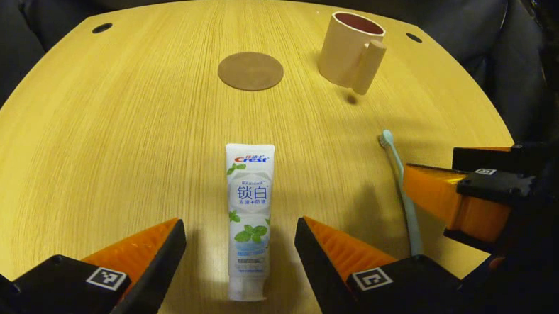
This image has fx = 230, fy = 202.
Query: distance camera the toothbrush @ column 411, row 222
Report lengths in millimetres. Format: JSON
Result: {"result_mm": 205}
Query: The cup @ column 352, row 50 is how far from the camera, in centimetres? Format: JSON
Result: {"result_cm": 25.0}
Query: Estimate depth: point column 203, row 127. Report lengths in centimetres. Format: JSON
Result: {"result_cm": 23.1}
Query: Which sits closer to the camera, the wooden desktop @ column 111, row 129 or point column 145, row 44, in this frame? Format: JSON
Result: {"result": "wooden desktop @ column 111, row 129"}
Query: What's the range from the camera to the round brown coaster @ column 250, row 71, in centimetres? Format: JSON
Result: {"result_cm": 28.7}
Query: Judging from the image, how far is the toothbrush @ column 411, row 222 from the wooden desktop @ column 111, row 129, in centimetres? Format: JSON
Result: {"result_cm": 35.3}
